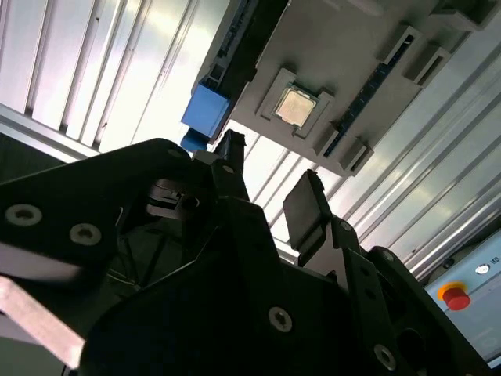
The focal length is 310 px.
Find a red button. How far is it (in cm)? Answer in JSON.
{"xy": [456, 299], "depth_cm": 39.4}
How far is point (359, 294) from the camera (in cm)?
8.2
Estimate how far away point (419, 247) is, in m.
0.432
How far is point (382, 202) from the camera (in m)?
0.397
